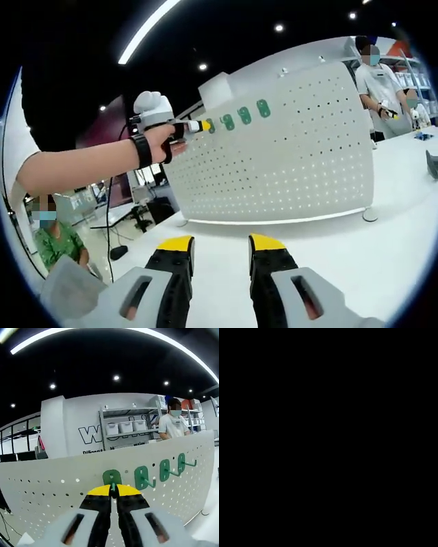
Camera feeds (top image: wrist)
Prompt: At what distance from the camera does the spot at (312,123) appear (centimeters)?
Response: It's about 26.4 cm away.

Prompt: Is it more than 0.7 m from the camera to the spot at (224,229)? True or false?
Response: False

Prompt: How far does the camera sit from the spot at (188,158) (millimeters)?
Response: It's roughly 498 mm from the lens.

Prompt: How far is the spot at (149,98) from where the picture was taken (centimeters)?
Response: The spot at (149,98) sits about 22.6 cm away.

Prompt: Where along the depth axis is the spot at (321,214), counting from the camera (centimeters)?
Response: Roughly 30.4 cm.

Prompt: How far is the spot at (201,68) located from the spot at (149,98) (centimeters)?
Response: They're about 267.8 cm apart.

